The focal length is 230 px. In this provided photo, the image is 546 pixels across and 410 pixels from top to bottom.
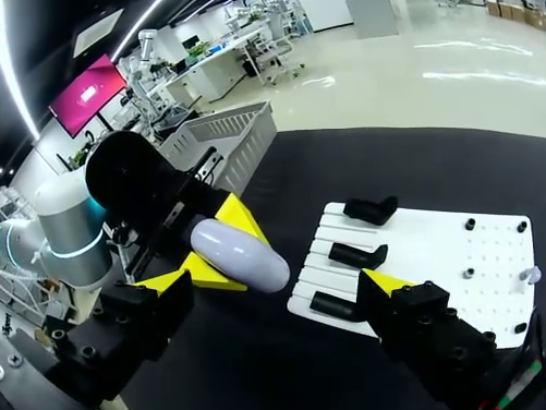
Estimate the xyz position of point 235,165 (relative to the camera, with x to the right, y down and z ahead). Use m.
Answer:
(-0.066, -0.071, 0.406)

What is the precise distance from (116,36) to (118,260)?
18.506ft

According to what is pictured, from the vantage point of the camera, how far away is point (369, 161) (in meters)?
0.334

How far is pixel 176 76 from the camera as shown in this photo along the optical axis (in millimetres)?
3398

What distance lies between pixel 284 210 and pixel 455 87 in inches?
84.33

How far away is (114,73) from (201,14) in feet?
17.863

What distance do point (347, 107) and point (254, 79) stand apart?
2.269 m

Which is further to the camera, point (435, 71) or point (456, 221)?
point (435, 71)

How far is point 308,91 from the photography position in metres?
2.323

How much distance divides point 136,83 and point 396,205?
2940mm

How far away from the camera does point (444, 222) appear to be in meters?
0.218

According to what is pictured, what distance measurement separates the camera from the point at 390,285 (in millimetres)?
83

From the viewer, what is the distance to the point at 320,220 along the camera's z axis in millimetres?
306

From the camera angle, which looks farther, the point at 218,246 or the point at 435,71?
the point at 435,71

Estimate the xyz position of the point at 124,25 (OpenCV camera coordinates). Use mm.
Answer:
(-3177, -3665, 2930)

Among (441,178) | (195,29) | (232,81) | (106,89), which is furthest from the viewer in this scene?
(195,29)

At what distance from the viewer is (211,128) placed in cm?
60.8

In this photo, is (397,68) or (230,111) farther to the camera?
(397,68)

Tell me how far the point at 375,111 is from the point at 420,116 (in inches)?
15.09

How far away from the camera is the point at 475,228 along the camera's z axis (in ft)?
0.626

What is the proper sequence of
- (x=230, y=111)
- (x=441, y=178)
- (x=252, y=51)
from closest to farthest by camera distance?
(x=441, y=178), (x=230, y=111), (x=252, y=51)

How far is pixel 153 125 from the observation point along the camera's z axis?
2.541 meters

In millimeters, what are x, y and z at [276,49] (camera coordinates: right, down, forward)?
(26, -2149, 2678)
